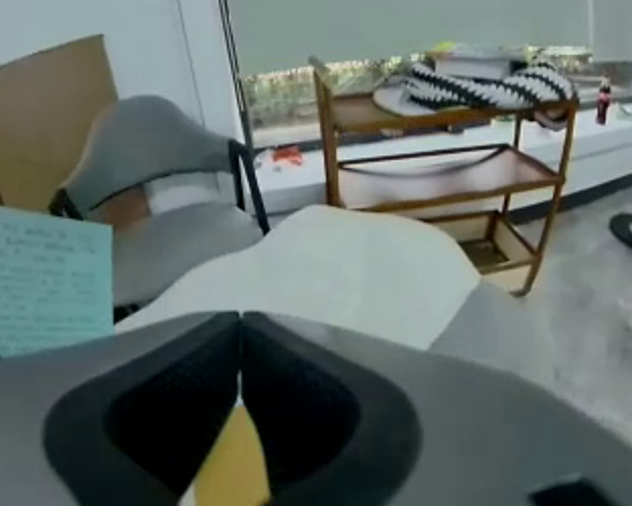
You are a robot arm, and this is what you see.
Say whether the surface at (69, 73) sits closer to the lens than the surface at (278, 171) does.
=> yes
Tell me the distance from the viewpoint to the surface at (355, 86). Report lengths in m.
=> That's 1.068 meters.
Judging by depth only, is the surface at (231, 77) nearer to the viewer than the surface at (479, 341)?
=> no
The surface at (282, 282) is how far from the camera? Report lengths in m.
=> It's 0.673 meters away.
What's the distance from my viewpoint to the surface at (181, 69)? Report lengths in m.
=> The surface at (181, 69) sits about 0.761 meters away.
